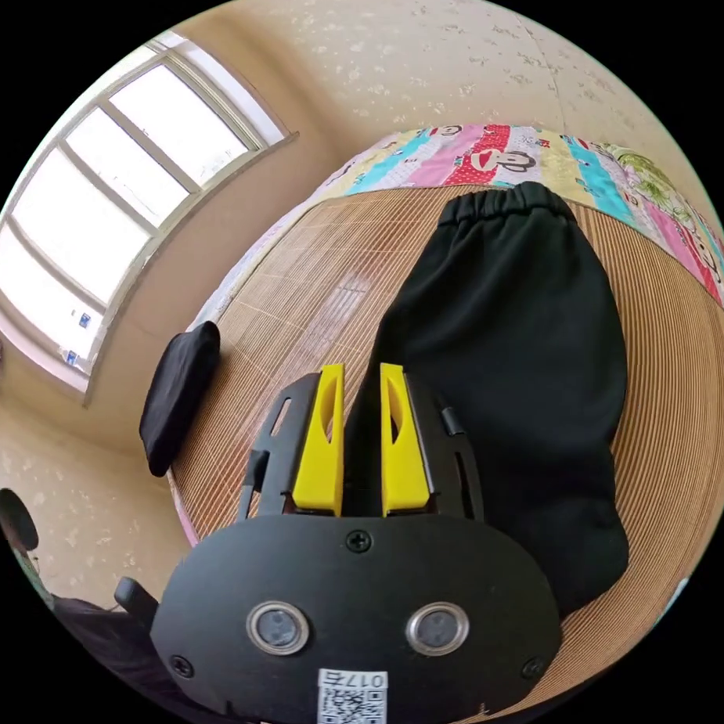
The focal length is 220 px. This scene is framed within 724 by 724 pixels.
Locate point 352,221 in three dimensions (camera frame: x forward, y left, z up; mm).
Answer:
(422, 20, 305)

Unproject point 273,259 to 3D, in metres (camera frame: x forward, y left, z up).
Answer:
(0.509, 0.227, 0.267)

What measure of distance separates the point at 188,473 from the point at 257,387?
0.762 feet

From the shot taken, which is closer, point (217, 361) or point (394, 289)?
point (394, 289)

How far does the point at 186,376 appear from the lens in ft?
1.08

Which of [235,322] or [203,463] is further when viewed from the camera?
[235,322]

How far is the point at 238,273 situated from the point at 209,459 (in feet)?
1.74

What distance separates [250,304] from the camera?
448mm

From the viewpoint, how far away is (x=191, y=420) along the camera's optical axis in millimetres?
355

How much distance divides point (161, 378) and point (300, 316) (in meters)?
0.41

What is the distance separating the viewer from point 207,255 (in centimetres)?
87.6

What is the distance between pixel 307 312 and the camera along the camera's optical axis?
33.4cm

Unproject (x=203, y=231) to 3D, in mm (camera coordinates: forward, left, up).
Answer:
(815, 780, 660)

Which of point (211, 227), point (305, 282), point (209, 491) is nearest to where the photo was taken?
point (209, 491)

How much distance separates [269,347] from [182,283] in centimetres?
96.4

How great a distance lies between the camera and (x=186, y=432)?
349 millimetres

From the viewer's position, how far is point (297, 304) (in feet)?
1.18

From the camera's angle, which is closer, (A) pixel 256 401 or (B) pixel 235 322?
(A) pixel 256 401

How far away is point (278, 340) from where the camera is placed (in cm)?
33.7

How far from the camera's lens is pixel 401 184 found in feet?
1.42

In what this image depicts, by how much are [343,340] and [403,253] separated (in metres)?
0.16

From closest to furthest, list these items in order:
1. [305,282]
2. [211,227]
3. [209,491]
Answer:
[209,491]
[305,282]
[211,227]

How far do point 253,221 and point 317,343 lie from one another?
44.07 inches
